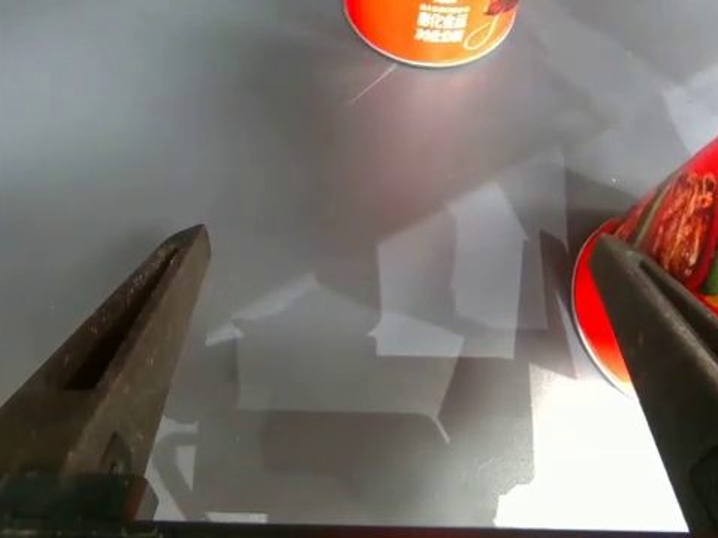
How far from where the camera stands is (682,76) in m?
0.19

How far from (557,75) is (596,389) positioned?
116mm

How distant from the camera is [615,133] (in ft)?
0.58

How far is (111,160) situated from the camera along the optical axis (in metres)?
0.17

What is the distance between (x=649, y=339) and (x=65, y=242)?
0.17 m

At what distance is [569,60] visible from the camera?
187 mm

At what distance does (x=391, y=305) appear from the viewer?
15.8 cm

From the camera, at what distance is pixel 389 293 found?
0.521 feet

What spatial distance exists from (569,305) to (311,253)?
0.09 meters

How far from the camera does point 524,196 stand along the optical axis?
170mm

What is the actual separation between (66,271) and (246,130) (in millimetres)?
77

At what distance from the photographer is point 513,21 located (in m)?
0.19

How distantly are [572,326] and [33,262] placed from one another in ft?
0.58

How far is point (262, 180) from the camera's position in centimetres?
17.0

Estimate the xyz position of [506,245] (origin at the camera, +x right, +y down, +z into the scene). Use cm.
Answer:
(5.0, -0.8, 16.5)

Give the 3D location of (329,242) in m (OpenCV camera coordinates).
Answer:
(-0.010, -0.009, 0.164)

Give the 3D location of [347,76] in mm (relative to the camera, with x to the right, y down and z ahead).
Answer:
(-4, -72, 184)

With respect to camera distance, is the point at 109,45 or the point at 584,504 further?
the point at 109,45

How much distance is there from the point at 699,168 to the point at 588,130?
0.209ft
